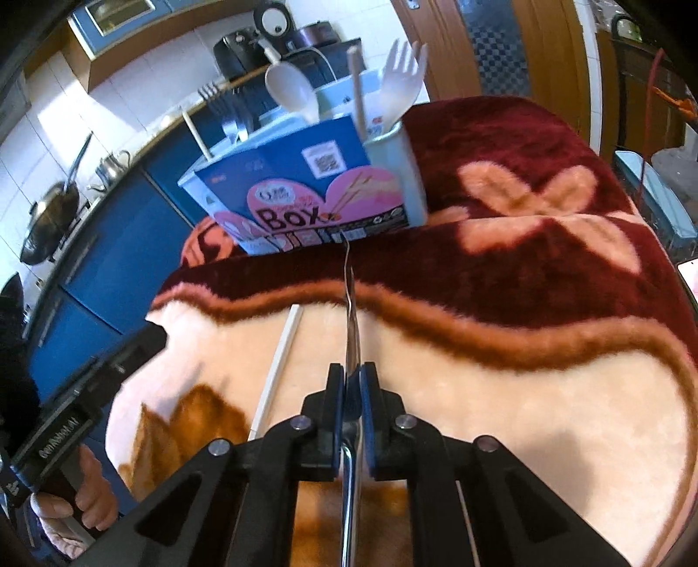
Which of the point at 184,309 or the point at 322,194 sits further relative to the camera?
the point at 184,309

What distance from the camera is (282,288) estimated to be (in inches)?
8.10

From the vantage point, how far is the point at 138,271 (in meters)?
0.559

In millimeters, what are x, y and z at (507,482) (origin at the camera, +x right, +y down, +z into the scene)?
(43, 49, 52)

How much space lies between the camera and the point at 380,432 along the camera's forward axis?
0.076m

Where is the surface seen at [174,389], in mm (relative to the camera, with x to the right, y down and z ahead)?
(-162, 80, 200)

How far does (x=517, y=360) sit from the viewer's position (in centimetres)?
11.2

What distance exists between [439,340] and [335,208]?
0.359 feet

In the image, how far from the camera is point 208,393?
0.180m

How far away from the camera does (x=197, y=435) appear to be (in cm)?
16.1

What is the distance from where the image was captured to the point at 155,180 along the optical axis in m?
0.525

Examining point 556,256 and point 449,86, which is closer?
point 556,256

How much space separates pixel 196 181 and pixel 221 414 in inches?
7.16

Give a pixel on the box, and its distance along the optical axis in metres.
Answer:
(306,192), 0.161 metres

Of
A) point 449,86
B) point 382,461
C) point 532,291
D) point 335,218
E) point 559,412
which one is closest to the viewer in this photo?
point 382,461

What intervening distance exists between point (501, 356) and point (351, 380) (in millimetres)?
75

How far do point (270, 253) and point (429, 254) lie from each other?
150 millimetres

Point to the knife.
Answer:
(351,305)

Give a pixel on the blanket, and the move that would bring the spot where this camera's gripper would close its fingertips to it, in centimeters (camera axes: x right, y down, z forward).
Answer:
(524, 393), offset (8.1, 0.6, -2.7)

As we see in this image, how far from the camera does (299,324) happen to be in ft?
0.587
